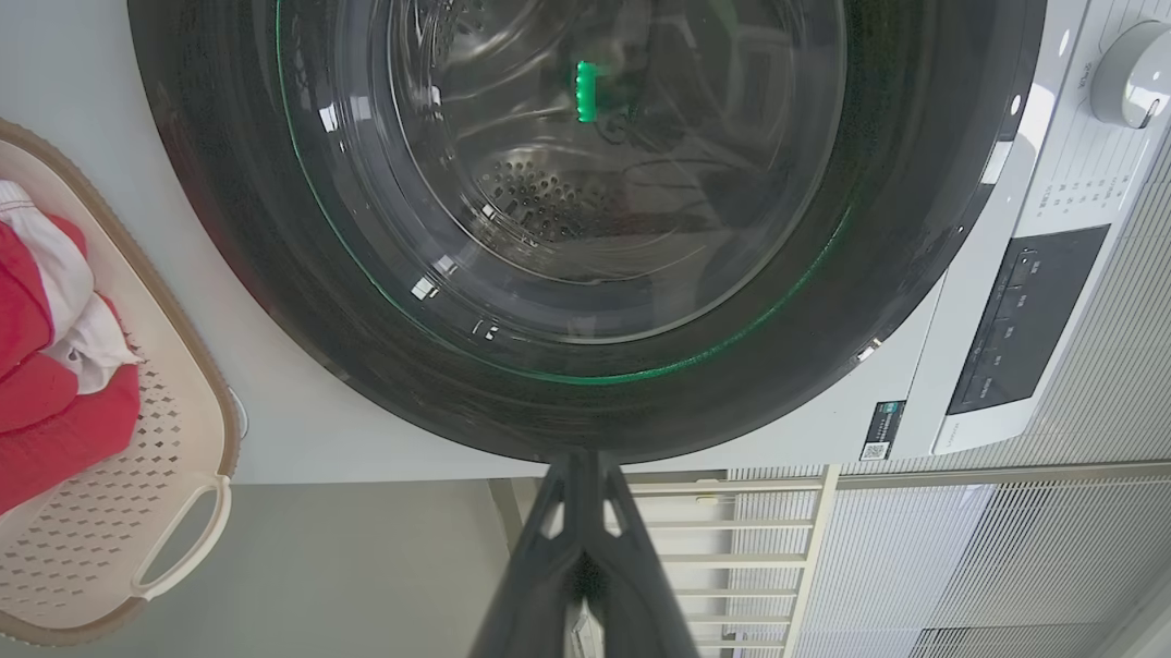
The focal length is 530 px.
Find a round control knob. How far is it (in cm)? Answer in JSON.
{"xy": [1139, 68], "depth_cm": 28.9}
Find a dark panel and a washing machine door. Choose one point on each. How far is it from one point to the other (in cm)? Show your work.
Dark panel: at (1024, 316), depth ≈ 40.6 cm
Washing machine door: at (910, 218), depth ≈ 31.5 cm
Offset across the image ≈ 15.6 cm
Depth offset = 40.6 − 31.5 = 9.1 cm
Distance = √(offset across the image² + depth offset²) = √(15.6² + 9.1²) = 18.1 cm
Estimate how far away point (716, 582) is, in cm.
184.1
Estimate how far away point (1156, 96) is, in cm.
29.6
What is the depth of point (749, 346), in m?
0.379
